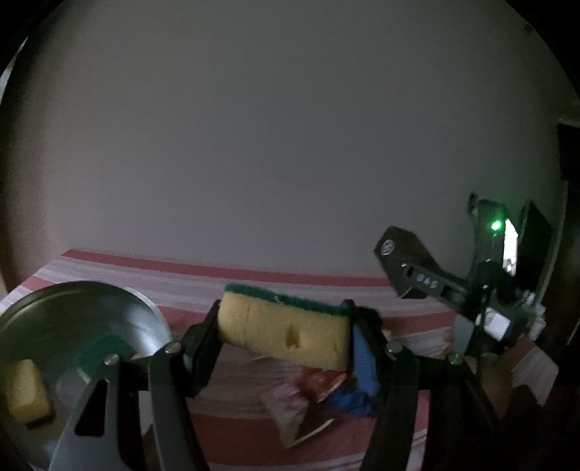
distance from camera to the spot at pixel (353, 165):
451 mm.
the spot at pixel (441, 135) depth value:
449 mm.
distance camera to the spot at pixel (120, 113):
324 mm.
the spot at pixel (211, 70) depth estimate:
331 mm.
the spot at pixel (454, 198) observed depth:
526 mm.
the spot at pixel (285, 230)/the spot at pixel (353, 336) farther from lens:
The spot at pixel (285, 230).
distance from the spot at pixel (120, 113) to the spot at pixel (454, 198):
915 mm.
